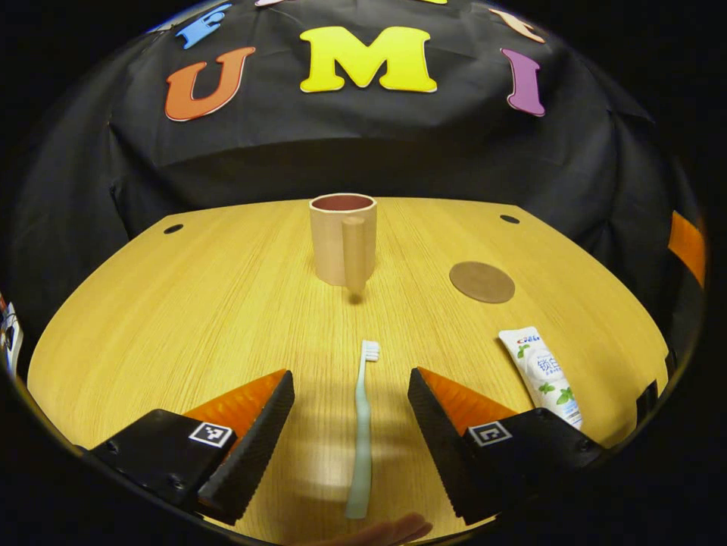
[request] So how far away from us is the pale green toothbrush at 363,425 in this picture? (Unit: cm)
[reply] 14.3 centimeters
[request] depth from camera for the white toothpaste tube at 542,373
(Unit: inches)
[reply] 5.9 inches
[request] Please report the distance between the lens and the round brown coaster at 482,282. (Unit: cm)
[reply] 29.8 centimeters
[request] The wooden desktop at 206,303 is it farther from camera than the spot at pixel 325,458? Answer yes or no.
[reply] Yes
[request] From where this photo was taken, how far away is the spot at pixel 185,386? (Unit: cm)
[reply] 15.1 centimeters
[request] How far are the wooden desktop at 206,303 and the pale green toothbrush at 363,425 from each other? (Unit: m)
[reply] 0.238 meters
